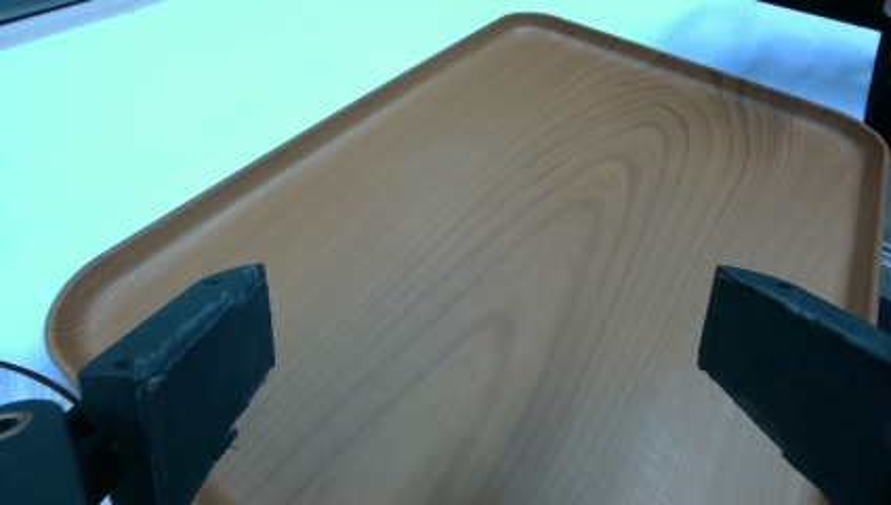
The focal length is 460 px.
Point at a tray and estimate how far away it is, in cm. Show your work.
Pixel: (505, 274)
Edges: (95, 259), (875, 259)
Apparent size = 875 - 95 = 780 px
True size: about 34.6 cm
Distance = focal length * true size / apparent size = 460 * 34.6 / 780 = 20.4 cm
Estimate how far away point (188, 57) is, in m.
0.32
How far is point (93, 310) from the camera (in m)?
0.18
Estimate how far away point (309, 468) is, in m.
0.15
